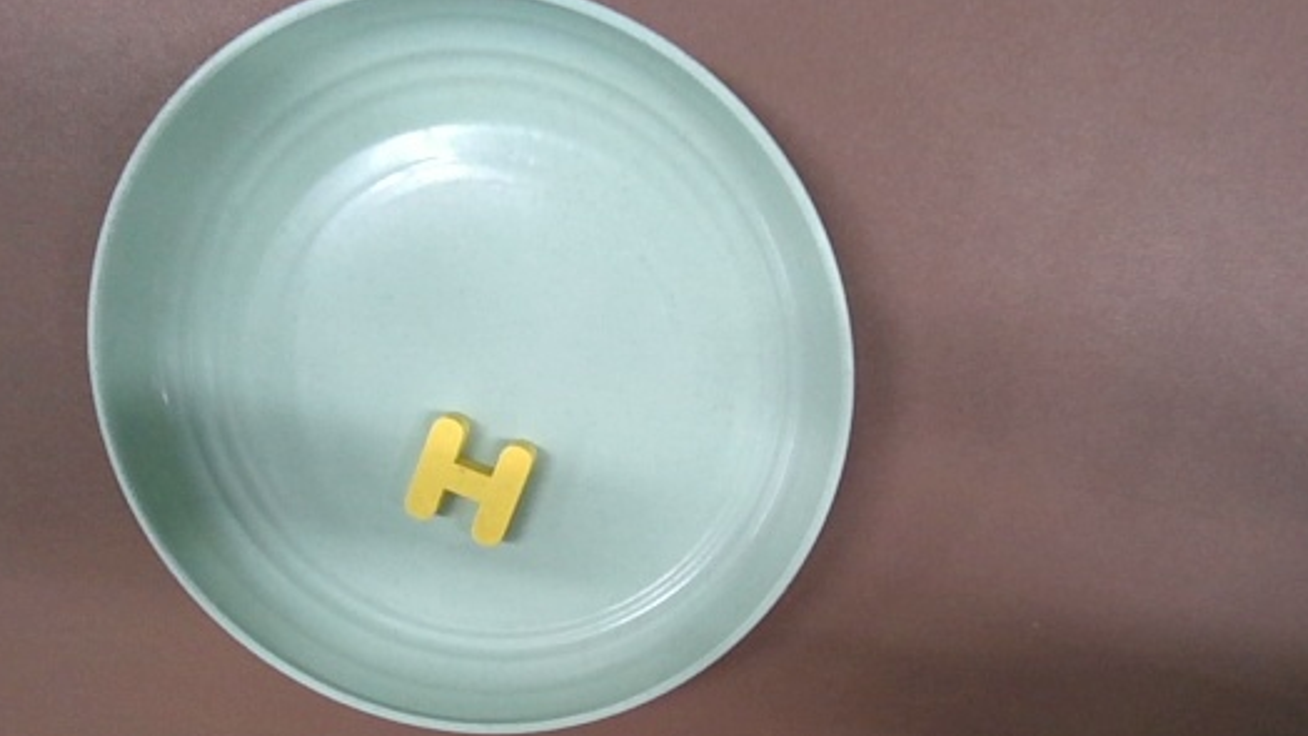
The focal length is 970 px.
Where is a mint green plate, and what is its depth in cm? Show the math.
Location: (433, 195)
Opposite edges: (91, 353), (849, 353)
Apparent span = 849 - 91 = 758 px
True span: about 19.6 cm
Distance = focal length * true span / apparent span = 970 * 19.6 / 758 = 25.1 cm
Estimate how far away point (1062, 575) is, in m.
0.291
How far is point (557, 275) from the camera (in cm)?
26.4
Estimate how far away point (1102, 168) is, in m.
0.255
